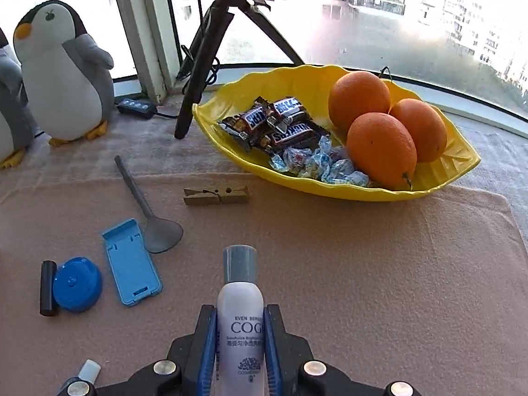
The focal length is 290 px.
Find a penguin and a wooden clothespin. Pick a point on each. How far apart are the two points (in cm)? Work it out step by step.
Penguin: at (67, 80), depth ≈ 26.9 cm
Wooden clothespin: at (218, 195), depth ≈ 25.9 cm
Gap across the image ≈ 25.3 cm
Depth gap = 26.9 − 25.9 = 1.0 cm
Total distance = √(gap across the image² + depth gap²) = √(25.3² + 1.0²) = 25.3 cm
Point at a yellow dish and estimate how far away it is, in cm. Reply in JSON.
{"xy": [306, 82], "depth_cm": 31.7}
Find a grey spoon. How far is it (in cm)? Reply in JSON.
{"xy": [162, 234], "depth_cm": 24.3}
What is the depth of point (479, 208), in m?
0.25
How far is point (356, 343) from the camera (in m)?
0.19
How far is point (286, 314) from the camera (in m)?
0.21
